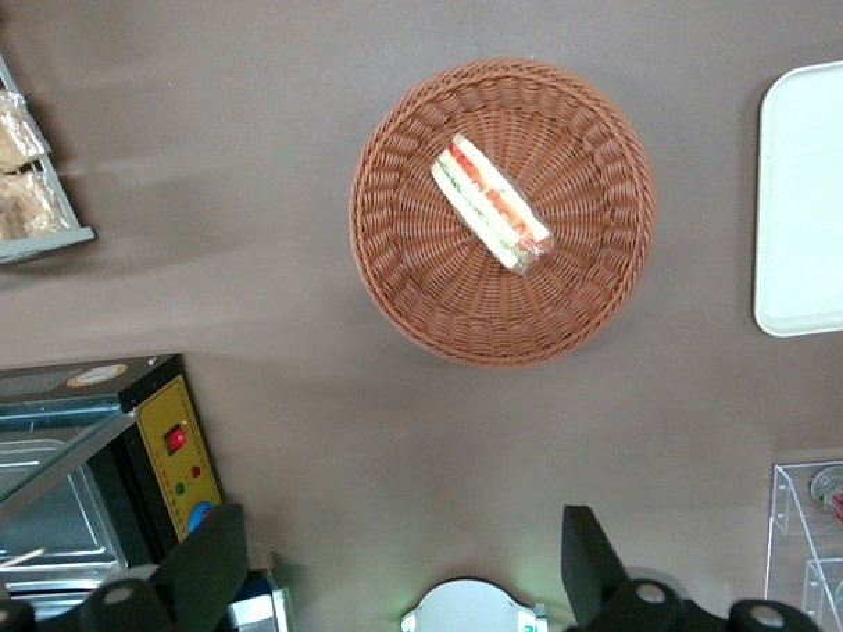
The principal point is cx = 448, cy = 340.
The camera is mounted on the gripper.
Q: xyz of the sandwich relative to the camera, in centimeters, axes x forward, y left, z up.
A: (47.2, -3.6, 11.8)
